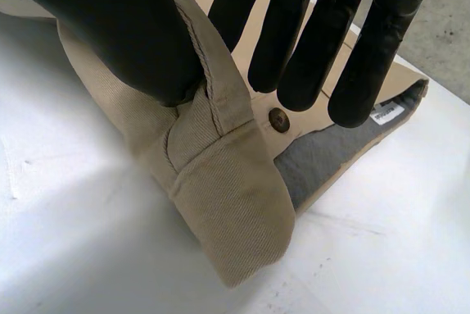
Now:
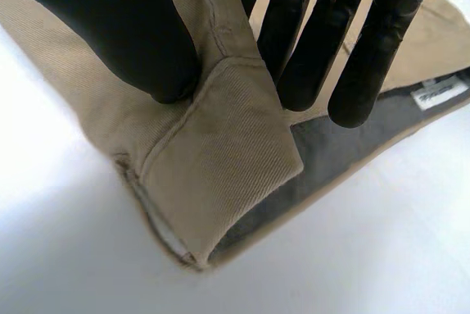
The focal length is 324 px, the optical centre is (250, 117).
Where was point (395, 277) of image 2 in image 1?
out of view
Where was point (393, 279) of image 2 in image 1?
out of view
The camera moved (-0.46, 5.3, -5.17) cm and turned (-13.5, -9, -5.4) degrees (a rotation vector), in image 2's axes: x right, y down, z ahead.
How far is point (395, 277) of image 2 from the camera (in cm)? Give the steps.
Same point in image 1: out of view, so can't triangulate
Estimated depth ≈ 16.5 cm
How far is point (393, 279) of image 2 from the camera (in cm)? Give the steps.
Same point in image 1: out of view, so can't triangulate
Estimated depth ≈ 16.4 cm
